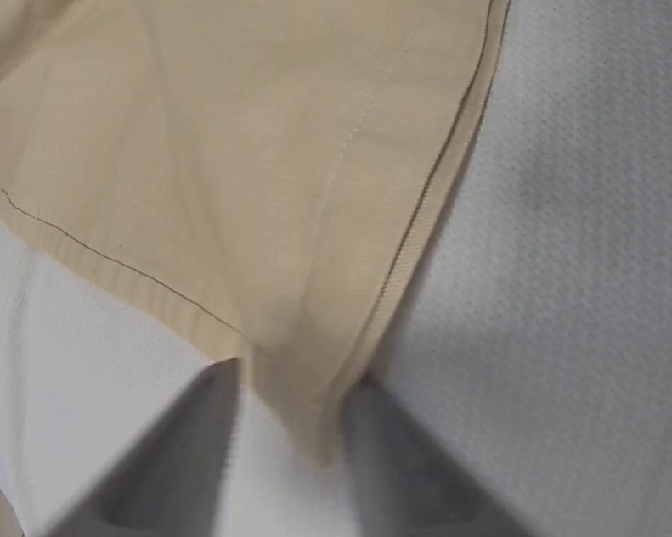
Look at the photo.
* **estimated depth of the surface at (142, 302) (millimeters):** 139
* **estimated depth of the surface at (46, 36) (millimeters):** 187
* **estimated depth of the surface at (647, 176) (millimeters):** 81
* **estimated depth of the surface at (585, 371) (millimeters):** 86
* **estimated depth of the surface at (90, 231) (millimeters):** 151
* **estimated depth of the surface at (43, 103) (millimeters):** 176
